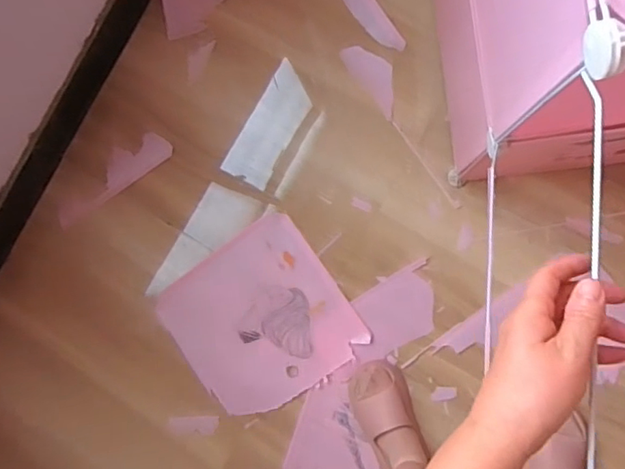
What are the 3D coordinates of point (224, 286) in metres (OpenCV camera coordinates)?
(-0.191, 0.110, 1.124)

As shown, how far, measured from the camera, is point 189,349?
3.657 feet

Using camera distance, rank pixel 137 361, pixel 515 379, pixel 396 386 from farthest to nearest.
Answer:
pixel 137 361
pixel 396 386
pixel 515 379

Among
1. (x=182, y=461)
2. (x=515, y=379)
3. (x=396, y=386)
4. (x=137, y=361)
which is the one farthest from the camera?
(x=137, y=361)

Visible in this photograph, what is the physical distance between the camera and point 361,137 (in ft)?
3.527

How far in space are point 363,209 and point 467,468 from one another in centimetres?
79.7

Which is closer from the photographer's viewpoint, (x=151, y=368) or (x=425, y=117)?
(x=425, y=117)

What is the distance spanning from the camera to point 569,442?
952 millimetres

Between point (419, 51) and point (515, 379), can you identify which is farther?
point (419, 51)

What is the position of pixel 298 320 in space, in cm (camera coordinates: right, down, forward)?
(-3.0, 17.8, 108.8)

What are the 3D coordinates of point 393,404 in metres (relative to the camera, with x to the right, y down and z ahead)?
(0.153, 0.324, 1.013)

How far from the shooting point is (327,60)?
3.614 feet

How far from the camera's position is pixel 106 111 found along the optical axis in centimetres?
117.4

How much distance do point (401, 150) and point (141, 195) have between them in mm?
566

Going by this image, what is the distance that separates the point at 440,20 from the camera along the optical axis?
3.498 feet

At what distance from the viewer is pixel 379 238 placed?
106.4cm

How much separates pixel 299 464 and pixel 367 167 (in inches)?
24.77

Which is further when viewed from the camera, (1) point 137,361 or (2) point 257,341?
(1) point 137,361

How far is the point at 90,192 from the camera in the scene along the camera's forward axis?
1178 mm

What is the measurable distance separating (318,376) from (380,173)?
0.433 meters

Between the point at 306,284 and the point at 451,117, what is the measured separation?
44.3cm

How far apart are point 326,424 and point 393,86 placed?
70.8 centimetres

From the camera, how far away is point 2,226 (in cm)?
112.9
